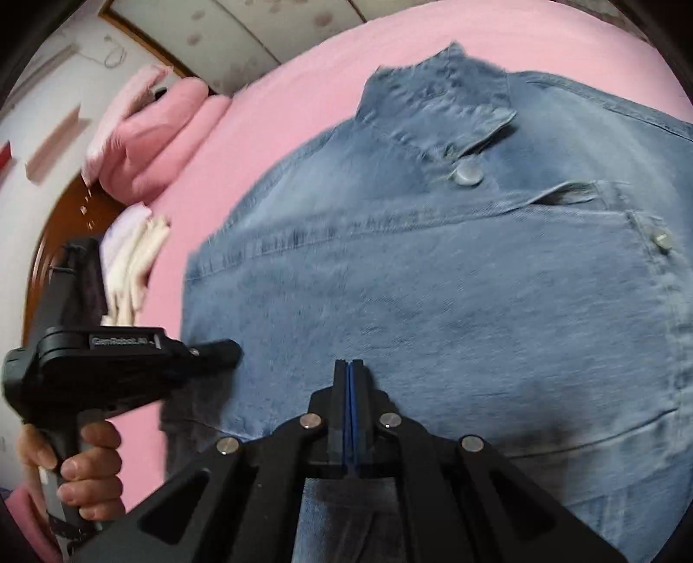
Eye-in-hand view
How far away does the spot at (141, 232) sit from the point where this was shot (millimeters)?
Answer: 425 mm
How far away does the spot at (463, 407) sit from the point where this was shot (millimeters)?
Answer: 94 mm
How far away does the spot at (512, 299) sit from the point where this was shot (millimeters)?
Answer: 98 mm
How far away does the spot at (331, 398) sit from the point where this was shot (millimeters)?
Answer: 95 mm
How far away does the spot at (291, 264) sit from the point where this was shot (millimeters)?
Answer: 158 mm
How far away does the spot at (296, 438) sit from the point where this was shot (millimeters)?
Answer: 73 mm
